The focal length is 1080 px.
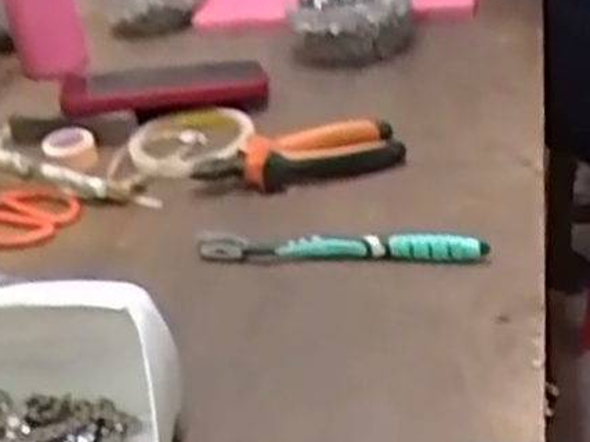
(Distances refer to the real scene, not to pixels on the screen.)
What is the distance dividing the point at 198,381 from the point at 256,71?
404 millimetres

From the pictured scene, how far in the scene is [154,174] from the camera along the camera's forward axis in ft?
2.73

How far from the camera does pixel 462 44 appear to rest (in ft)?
3.17

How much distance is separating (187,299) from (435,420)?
0.18 metres

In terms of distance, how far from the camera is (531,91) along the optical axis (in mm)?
872

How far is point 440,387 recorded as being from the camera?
1.864ft

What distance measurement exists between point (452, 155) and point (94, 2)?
17.10 inches

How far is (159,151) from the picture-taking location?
2.834 feet

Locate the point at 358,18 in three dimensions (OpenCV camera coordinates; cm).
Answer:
(5.4, -16.9, 92.1)

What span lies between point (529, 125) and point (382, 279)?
0.22m

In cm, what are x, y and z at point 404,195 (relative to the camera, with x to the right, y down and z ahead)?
(7.6, -1.8, 75.7)

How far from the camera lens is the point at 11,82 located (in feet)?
3.32

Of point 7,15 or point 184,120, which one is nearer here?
point 184,120

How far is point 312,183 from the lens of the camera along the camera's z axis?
30.36 inches

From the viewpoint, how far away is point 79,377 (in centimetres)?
58.1

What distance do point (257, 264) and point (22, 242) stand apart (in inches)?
6.95

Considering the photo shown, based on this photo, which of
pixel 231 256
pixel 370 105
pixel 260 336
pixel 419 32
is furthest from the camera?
pixel 419 32

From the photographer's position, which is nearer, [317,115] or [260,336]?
[260,336]

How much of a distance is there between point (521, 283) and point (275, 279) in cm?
15.1

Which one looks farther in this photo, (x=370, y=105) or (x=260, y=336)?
(x=370, y=105)

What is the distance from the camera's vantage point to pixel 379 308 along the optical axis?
619 millimetres

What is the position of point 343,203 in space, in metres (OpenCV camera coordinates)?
(0.034, -0.012, 0.752)

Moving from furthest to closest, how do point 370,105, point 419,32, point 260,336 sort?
1. point 419,32
2. point 370,105
3. point 260,336
